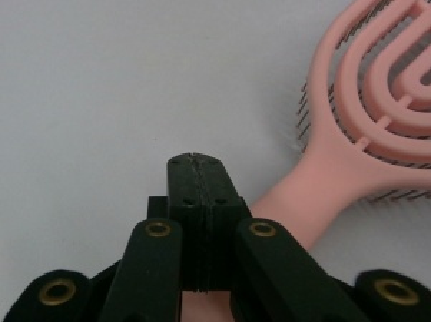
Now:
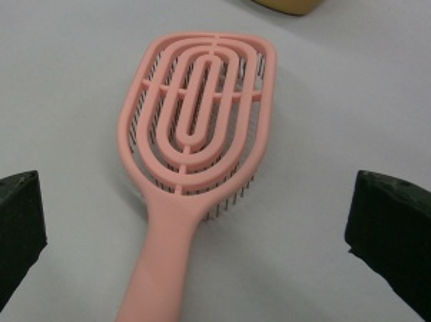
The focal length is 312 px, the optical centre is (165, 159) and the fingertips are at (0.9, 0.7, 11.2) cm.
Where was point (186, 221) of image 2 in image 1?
[351, 185]
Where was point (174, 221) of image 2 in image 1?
[334, 176]
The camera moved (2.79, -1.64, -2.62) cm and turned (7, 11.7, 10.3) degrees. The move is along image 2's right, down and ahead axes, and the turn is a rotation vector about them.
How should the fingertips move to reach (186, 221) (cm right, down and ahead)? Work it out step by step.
In image 1: (351, 185)
Lens distortion: small
Without the rotation = (351, 185) rotated by (-7, -11.7, -10.3) degrees = (279, 194)
Parallax in x = 279 − 186 = 93 px
Pixels from centre = 279 − 165 = 114 px
Depth = (focal length × move right − pixels from centre × move ahead) ÷ parallax = (312 × 2.79 − 114 × (-2.62)) ÷ 93 = (870.48 − (-298.68)) ÷ 93 = 1169.16 ÷ 93 = 12.6 cm
Right of the camera = (x − centre x) × depth ÷ focal length = (186 − 165) × 12.6 ÷ 312 = 0.8 cm
Down from the camera = (y − centre y) × depth ÷ focal length = (221 − 159) × 12.6 ÷ 312 = 2.5 cm
From the fingertips = (right, down, depth) − fingertips = (0.8, 2.5, 12.6) − (0.9, 0.7, 11.2) = (-0.1, 1.8, 1.4) cm
If I closed now, would that point be between the fingertips? no
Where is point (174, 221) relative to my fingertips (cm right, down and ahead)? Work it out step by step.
In image 1: (334, 176)
Lens distortion: small
Without the rotation = (334, 176) rotated by (-7, -11.7, -10.3) degrees = (264, 189)
Parallax in x = 264 − 174 = 90 px
Pixels from centre = 264 − 165 = 99 px
Depth = (focal length × move right − pixels from centre × move ahead) ÷ parallax = (312 × 2.79 − 99 × (-2.62)) ÷ 90 = (870.48 − (-259.38)) ÷ 90 = 1129.86 ÷ 90 = 12.6 cm
Right of the camera = (x − centre x) × depth ÷ focal length = (174 − 165) × 12.6 ÷ 312 = 0.4 cm
Down from the camera = (y − centre y) × depth ÷ focal length = (221 − 159) × 12.6 ÷ 312 = 2.5 cm
From the fingertips = (right, down, depth) − fingertips = (0.4, 2.5, 12.6) − (0.9, 0.7, 11.2) = (-0.5, 1.8, 1.4) cm
If I closed now, would that point be between the fingertips? no
